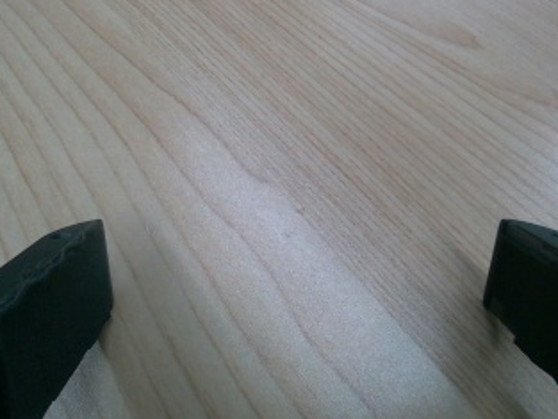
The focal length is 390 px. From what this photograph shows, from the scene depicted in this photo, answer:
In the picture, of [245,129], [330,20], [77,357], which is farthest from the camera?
[330,20]

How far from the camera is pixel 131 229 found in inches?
4.06

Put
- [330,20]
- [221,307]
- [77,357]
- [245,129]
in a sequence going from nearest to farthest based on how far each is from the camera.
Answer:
1. [77,357]
2. [221,307]
3. [245,129]
4. [330,20]

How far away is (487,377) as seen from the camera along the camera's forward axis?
0.090 m

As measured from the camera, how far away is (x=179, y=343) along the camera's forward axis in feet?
0.296

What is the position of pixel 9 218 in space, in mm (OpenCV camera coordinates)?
(-74, 2, 103)

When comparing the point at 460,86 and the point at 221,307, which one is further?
the point at 460,86

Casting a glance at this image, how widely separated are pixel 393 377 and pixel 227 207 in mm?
59

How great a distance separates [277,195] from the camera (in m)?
0.109

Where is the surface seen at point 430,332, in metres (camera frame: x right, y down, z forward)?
(0.036, 0.029, 0.094)

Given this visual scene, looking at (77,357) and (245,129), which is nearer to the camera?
(77,357)

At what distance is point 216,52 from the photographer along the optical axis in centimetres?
13.3

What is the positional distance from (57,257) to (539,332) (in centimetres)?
8.8

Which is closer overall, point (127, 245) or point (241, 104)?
point (127, 245)

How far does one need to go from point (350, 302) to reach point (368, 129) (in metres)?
0.054

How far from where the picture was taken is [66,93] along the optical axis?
0.124m

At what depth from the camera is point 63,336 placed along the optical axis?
0.066 meters

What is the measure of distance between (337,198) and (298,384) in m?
0.049

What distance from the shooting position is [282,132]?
0.119m

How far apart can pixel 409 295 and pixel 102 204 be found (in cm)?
8.5

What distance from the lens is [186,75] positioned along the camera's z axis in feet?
0.422

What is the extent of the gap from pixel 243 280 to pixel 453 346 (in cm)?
5.2

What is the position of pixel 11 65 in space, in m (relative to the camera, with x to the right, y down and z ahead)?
(-0.092, -0.050, 0.128)
